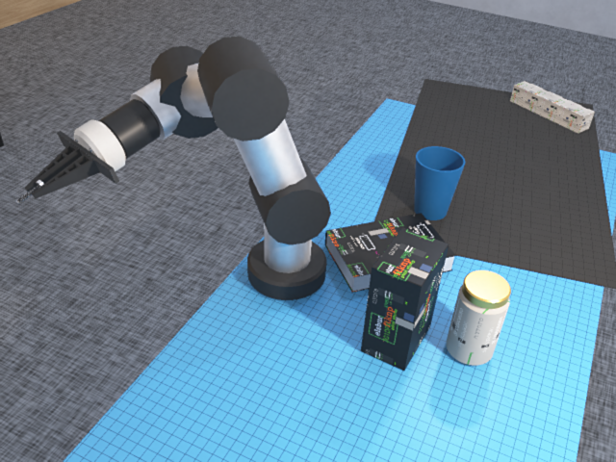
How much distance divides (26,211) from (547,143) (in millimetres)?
1620

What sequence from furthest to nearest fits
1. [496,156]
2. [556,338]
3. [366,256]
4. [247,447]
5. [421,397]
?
1. [496,156]
2. [366,256]
3. [556,338]
4. [421,397]
5. [247,447]

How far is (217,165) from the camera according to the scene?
234.9cm

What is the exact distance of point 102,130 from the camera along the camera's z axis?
0.774 m

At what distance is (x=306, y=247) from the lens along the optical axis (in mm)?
911

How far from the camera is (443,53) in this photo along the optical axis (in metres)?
3.295

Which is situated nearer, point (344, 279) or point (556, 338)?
point (556, 338)

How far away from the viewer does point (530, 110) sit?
4.737 ft

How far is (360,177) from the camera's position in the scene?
1198mm

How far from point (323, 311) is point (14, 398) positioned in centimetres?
96.7

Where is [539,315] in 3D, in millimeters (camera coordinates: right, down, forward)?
(339, 123, 924)

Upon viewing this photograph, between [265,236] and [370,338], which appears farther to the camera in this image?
[265,236]

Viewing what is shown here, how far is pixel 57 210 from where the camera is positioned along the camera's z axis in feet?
6.855

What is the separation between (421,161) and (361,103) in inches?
69.76

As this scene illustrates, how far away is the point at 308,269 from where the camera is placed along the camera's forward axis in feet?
3.056

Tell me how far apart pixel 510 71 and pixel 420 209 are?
2330 mm

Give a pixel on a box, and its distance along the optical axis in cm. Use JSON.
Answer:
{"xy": [402, 297], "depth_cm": 76.2}

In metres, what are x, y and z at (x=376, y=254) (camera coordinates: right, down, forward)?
(0.106, 0.036, 0.968)
